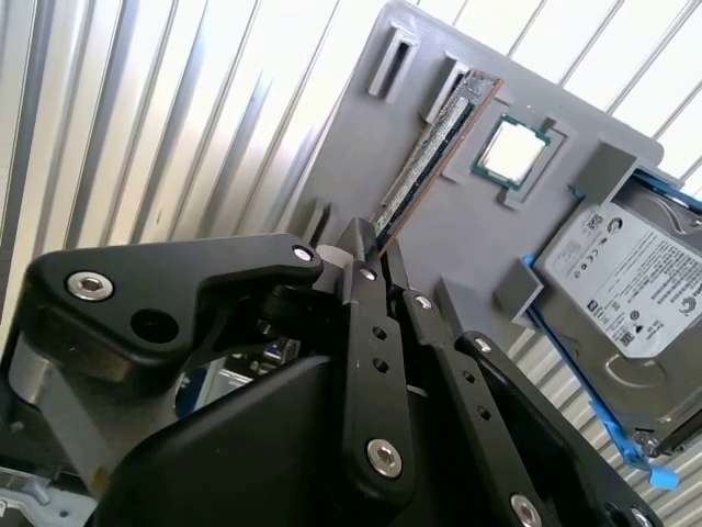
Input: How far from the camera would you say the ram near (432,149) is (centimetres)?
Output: 13.5 centimetres
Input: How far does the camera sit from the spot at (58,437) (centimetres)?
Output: 6.4 centimetres
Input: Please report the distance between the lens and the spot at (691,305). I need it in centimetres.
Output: 19.9 centimetres
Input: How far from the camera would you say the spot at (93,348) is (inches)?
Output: 2.4 inches
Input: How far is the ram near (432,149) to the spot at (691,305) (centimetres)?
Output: 15.7 centimetres
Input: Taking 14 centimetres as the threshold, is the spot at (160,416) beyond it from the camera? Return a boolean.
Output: False
